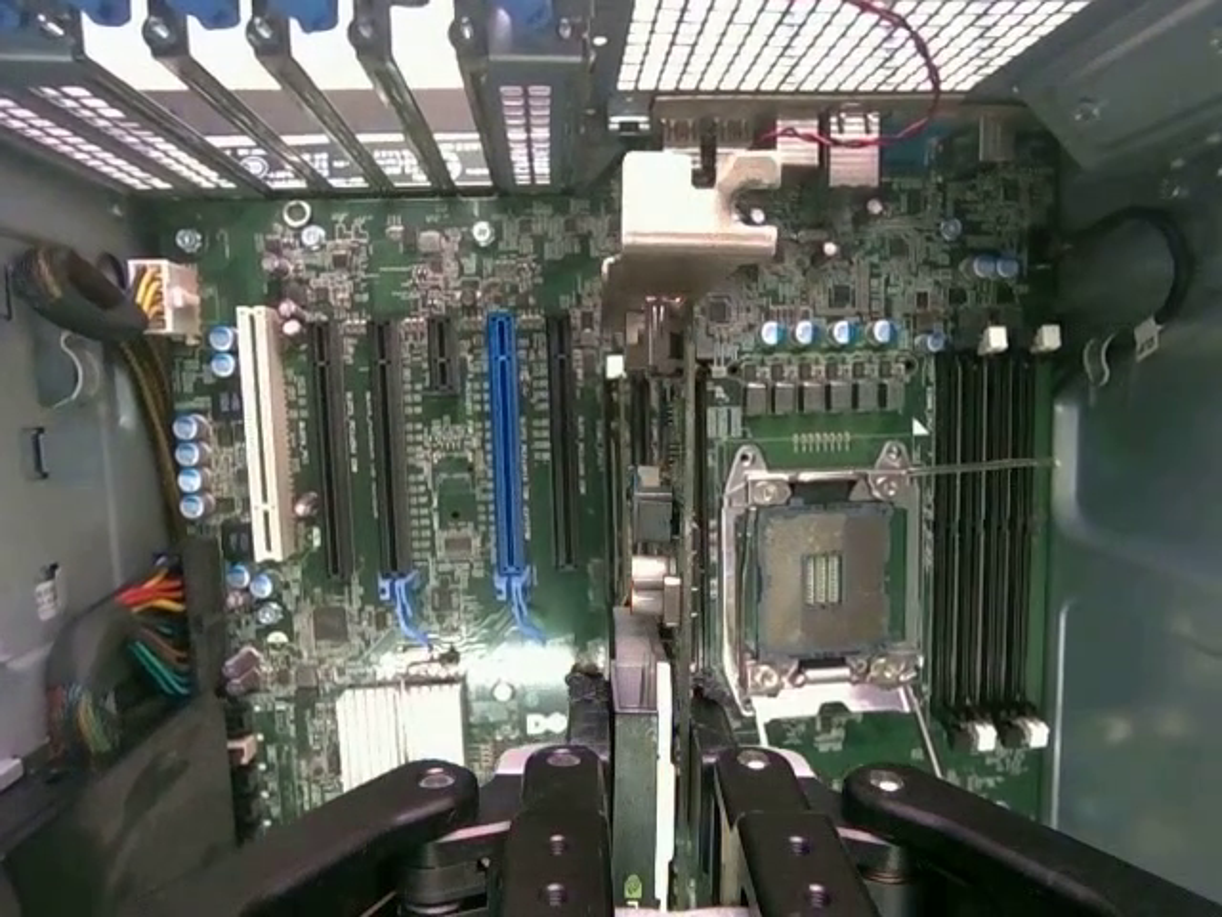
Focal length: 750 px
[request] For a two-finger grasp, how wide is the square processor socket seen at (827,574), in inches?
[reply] ~2.0 inches.
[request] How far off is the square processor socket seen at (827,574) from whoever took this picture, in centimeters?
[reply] ~28.3 centimeters.
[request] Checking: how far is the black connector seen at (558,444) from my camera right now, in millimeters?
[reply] ~269 millimeters.
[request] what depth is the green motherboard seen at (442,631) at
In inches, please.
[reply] ~10.8 inches.
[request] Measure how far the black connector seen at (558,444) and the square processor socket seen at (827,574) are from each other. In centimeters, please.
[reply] ~11.2 centimeters.
